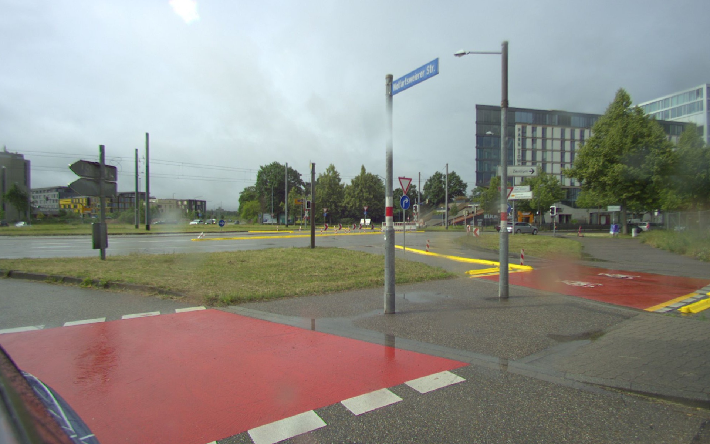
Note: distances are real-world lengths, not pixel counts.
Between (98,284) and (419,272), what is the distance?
7.14m

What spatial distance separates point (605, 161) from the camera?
36.5m

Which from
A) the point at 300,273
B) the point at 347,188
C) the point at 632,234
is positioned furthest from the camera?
the point at 347,188

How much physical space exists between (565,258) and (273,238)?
1756 cm

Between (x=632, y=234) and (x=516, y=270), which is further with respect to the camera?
(x=632, y=234)

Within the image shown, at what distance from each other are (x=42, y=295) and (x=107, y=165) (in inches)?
218

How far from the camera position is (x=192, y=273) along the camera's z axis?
881cm

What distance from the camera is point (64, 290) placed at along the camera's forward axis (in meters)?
7.40

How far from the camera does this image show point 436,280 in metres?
8.53

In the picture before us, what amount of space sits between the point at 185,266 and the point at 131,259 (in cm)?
258

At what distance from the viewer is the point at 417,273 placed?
8929 mm

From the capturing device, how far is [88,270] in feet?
28.9

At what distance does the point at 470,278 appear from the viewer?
351 inches

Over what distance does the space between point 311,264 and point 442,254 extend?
7.24 metres

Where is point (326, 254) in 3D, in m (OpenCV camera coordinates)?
(-0.80, 1.13, 12.90)

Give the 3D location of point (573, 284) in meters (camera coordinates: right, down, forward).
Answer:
(4.87, 1.35, 8.01)

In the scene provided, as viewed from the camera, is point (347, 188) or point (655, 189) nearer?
point (655, 189)

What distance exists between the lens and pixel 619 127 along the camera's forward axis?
3599cm

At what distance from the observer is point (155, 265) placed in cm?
996

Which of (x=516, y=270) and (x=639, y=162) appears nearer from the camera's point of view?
(x=516, y=270)

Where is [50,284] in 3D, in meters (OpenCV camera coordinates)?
(-6.55, 1.35, 8.06)

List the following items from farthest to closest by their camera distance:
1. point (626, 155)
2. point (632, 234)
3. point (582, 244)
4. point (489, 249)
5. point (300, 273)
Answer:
point (632, 234), point (626, 155), point (582, 244), point (489, 249), point (300, 273)

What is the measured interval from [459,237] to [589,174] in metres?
18.8
